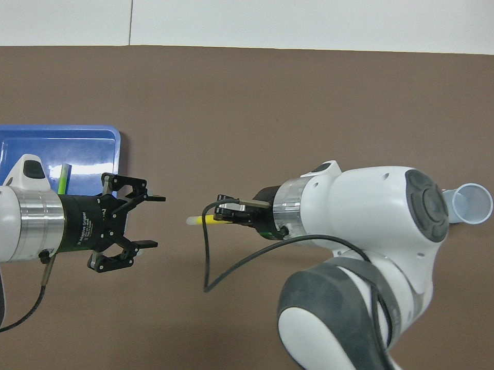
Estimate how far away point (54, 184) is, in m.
0.867
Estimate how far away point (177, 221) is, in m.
0.863
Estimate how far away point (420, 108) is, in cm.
91.9
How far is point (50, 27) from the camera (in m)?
0.938
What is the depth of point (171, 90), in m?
0.919
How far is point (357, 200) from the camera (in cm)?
34.3
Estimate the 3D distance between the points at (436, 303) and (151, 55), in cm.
95.3
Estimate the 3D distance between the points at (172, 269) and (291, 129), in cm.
45.5
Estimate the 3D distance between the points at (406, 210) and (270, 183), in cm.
58.9
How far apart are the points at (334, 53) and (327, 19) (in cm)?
9.9
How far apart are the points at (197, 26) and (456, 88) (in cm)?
70.2
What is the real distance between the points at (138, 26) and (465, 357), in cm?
116.2
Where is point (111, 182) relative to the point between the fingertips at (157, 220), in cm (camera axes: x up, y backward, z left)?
6.3, 9.2, 3.3
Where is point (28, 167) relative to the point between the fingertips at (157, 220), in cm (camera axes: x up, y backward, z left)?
8.2, 15.7, 10.6
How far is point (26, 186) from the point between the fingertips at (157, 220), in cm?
21.2
